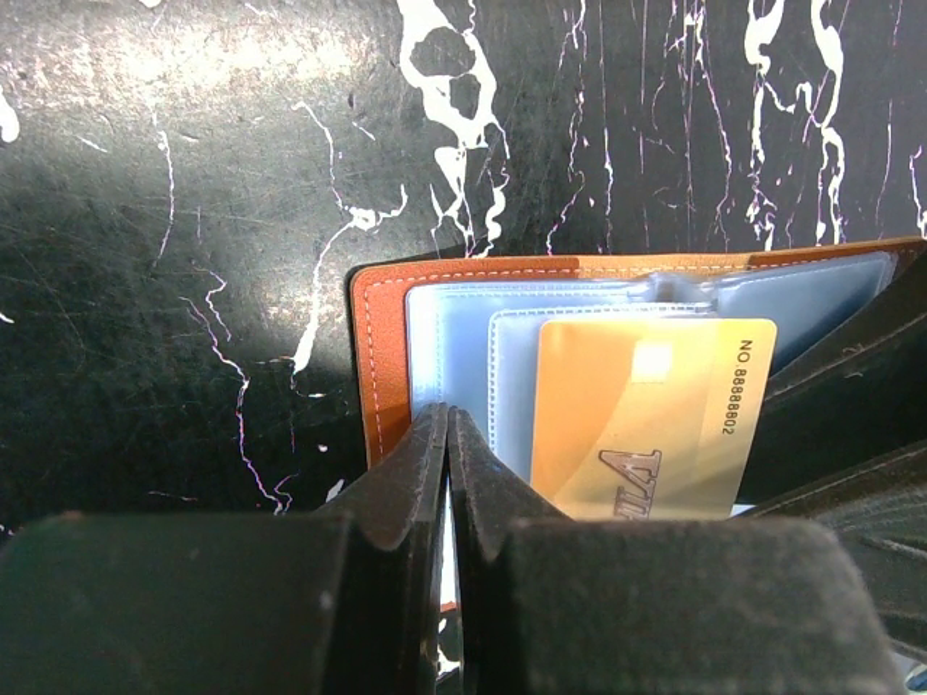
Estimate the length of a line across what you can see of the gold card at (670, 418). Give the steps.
True span ~ 5.4 cm
Edge pixels: (534, 415), (756, 420)
Span in pixels = sqrt((756 - 534)**2 + (420 - 415)**2) = 222 px
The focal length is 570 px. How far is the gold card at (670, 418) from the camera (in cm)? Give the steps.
Depth = focal length * true span / span in pixels = 570 * 5.4 / 222 = 13.9 cm
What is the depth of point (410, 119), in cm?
13.3
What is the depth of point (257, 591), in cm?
3.1
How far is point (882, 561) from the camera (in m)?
0.113
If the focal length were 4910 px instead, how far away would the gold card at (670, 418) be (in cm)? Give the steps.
Depth = focal length * true span / span in pixels = 4910 * 5.4 / 222 = 119.4 cm
